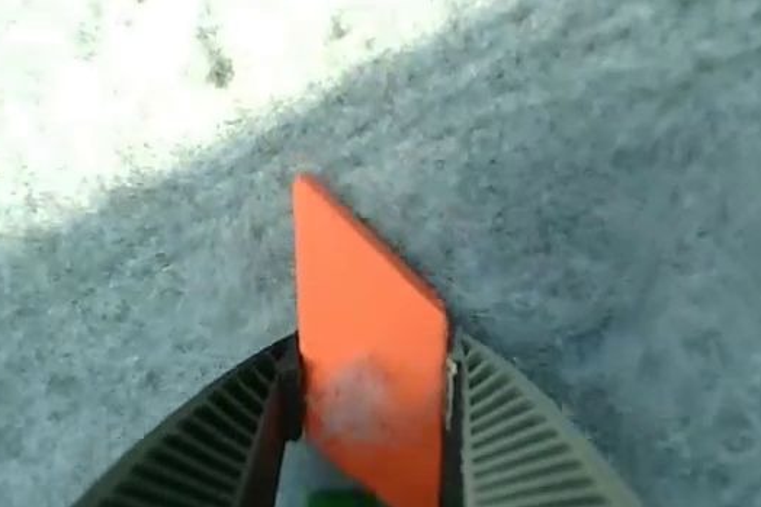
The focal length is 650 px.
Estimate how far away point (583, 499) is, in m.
0.083
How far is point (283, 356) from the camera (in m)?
0.118
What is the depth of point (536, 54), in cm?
10.3
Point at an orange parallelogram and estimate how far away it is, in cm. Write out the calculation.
Location: (373, 329)
Edges: (303, 358), (445, 354)
Apparent span = sqrt((445 - 303)^2 + (358 - 354)^2) = 142 px
Physical span: about 2.5 cm
Distance = focal length * physical span / apparent span = 650 * 2.5 / 142 = 11.4 cm
